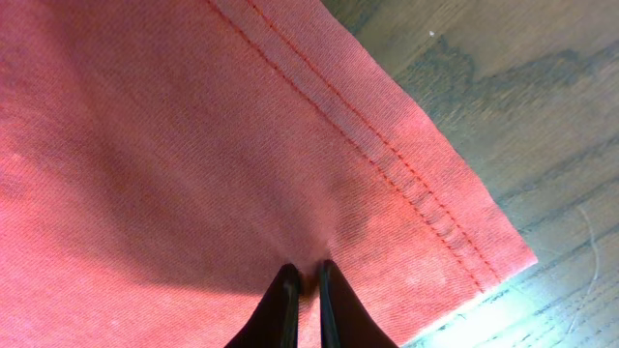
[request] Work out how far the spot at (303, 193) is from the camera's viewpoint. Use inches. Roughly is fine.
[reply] 3 inches
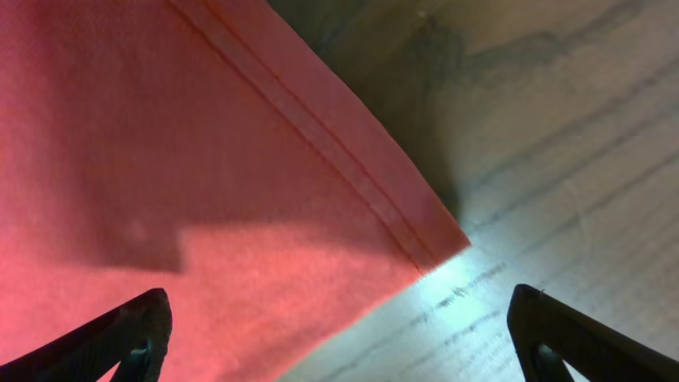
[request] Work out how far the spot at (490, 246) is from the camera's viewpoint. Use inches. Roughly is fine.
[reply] 5 inches
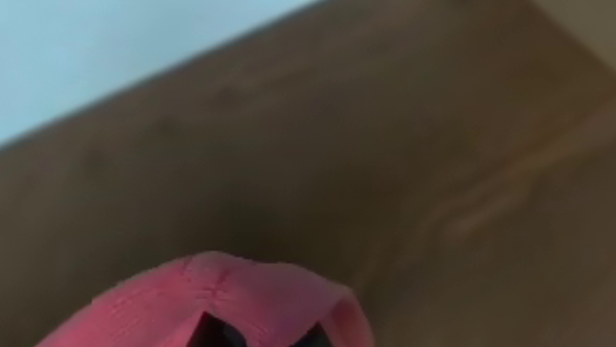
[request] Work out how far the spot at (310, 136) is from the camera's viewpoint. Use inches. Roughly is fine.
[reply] 29 inches
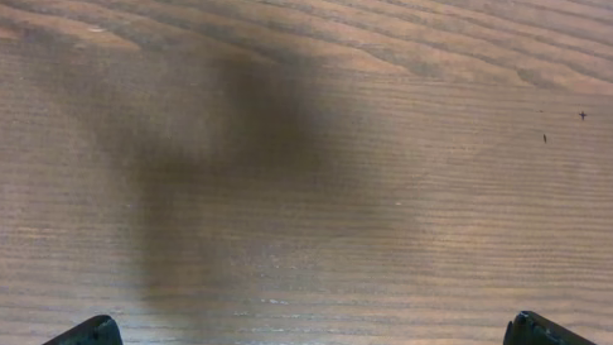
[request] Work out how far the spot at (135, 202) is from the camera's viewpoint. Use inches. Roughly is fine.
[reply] 8 inches
